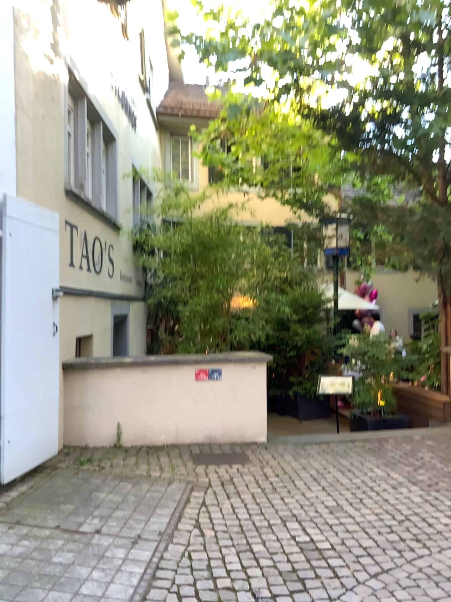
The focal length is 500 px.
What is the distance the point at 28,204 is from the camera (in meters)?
3.75

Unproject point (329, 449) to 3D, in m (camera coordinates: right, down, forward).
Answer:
(1.03, 1.53, 4.97)

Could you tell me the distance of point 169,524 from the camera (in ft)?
10.6

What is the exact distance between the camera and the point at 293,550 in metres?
2.97

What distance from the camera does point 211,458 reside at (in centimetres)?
459

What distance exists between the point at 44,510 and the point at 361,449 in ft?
9.92

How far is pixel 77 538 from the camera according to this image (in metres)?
2.98

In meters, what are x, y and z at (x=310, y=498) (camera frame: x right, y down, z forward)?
(0.65, 1.55, 3.82)

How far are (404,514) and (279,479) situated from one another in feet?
3.39

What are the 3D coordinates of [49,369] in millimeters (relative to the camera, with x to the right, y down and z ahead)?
(-1400, 597, 4012)

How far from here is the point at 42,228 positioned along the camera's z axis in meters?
3.84

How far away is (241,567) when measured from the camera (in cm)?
273

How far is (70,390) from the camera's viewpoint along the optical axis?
4406 mm

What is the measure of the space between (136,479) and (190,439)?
1032 mm

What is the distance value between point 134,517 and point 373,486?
1.97 metres

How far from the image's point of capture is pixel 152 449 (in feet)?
15.5
